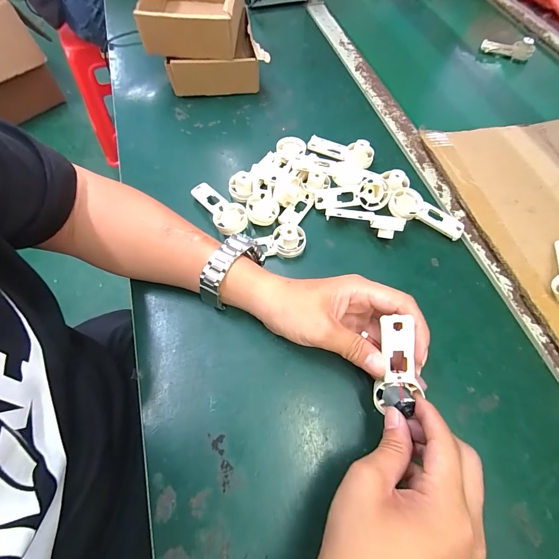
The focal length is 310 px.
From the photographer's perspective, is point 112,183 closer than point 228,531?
No

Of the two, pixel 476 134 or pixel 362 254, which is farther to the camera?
pixel 476 134

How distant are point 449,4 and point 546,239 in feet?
2.290

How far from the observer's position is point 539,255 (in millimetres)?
364

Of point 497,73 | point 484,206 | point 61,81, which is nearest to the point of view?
point 484,206

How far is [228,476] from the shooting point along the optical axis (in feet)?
0.877

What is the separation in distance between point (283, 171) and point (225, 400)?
276 mm

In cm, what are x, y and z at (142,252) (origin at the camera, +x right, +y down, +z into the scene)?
(-13.5, -2.7, 30.5)

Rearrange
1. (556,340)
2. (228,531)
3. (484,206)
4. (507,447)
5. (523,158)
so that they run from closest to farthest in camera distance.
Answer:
(228,531) < (507,447) < (556,340) < (484,206) < (523,158)

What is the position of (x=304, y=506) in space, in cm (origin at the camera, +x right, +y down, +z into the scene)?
(2.1, 18.9, 25.7)

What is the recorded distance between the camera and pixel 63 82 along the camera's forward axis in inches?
60.24

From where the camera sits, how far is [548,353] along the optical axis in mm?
318

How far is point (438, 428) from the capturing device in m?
0.211

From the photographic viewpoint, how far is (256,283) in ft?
0.918

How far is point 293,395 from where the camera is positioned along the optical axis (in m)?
0.299

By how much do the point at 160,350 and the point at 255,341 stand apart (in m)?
0.098

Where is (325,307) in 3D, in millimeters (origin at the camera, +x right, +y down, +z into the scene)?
(38, 23, 257)

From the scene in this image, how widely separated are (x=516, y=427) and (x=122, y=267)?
416mm

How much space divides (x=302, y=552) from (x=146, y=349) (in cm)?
22.4

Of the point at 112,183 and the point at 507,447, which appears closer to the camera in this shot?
the point at 507,447

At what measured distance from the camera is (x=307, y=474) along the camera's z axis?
268 millimetres

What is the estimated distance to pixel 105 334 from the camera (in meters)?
0.490

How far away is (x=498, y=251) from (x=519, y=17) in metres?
0.689
